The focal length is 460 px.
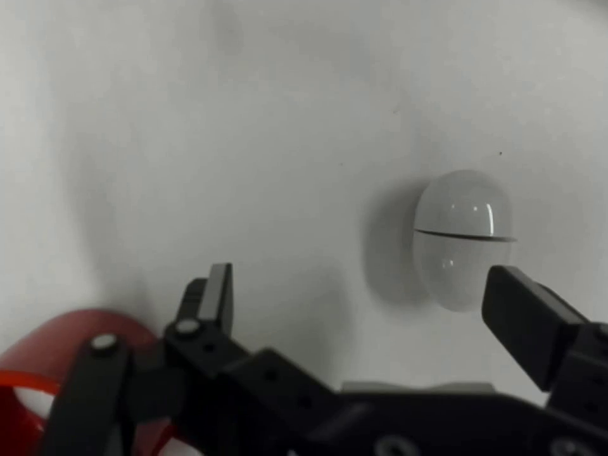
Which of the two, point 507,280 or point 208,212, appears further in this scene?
point 208,212

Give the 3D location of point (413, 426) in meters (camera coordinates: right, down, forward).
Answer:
(0.020, 0.037, 0.087)

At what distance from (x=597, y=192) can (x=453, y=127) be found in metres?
0.074

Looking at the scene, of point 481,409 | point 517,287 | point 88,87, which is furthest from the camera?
point 88,87

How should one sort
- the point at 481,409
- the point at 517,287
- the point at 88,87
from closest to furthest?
the point at 481,409, the point at 517,287, the point at 88,87

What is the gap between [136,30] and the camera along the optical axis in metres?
0.205

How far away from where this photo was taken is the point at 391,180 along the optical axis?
8.64 inches

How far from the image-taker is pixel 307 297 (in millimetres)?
224

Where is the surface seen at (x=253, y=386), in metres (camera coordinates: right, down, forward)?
(-0.010, 0.030, 0.088)

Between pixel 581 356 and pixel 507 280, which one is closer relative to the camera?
pixel 581 356

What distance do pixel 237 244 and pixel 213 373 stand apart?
0.123 m

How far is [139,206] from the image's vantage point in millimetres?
213

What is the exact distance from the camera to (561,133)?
0.731 ft

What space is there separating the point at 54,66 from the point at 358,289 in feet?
0.573

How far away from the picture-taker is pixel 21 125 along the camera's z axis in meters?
0.206

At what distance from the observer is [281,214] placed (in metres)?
0.218

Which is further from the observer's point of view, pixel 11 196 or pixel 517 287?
pixel 11 196

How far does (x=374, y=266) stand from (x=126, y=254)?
0.118 meters

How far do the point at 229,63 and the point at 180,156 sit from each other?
48 millimetres

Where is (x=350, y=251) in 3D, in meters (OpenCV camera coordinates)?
(0.022, 0.011, 0.222)

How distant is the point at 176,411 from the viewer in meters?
0.113

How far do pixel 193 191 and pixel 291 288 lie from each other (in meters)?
0.065

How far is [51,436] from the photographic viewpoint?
0.259ft
